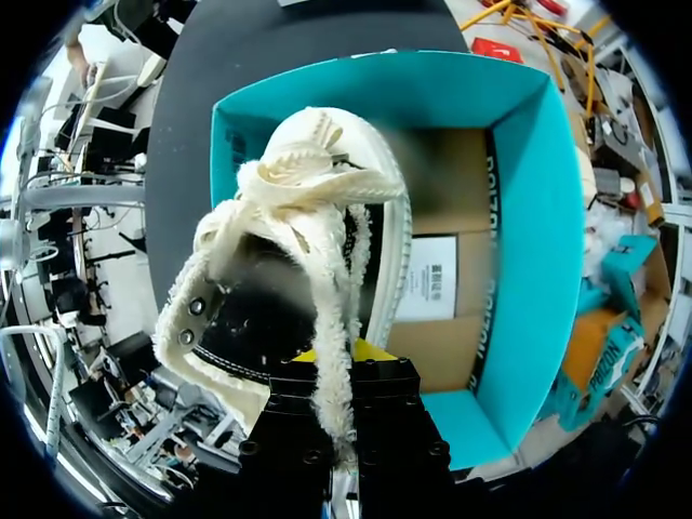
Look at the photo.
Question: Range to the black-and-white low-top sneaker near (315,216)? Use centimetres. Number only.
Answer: 8.6

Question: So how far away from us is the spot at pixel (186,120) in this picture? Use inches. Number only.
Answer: 12.3

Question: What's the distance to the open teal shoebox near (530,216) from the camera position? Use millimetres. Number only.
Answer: 166

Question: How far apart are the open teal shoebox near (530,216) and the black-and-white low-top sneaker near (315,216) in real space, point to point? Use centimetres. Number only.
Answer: 20.7

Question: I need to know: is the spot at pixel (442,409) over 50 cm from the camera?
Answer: no

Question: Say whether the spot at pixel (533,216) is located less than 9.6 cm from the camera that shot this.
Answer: no

